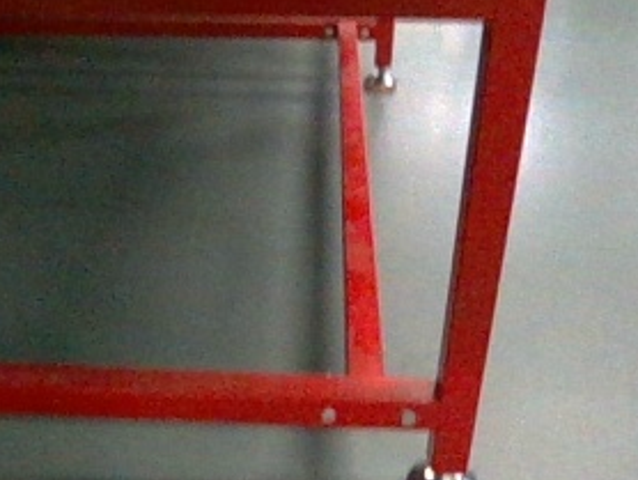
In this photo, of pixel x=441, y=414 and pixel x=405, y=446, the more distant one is pixel x=405, y=446.
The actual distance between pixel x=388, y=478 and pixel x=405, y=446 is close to 6.0 cm.
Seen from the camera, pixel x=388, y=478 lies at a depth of 103.1 cm.
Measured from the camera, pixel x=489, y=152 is 79.0 cm away.
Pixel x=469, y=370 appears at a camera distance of 90.6 cm.
